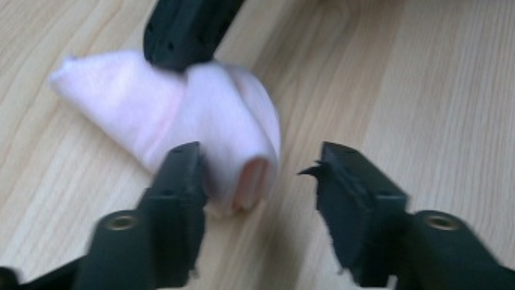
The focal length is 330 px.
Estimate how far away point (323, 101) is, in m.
0.15
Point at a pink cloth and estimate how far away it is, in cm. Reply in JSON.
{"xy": [161, 110], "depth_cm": 11.8}
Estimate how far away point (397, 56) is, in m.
0.16
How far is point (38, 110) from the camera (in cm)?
15.5
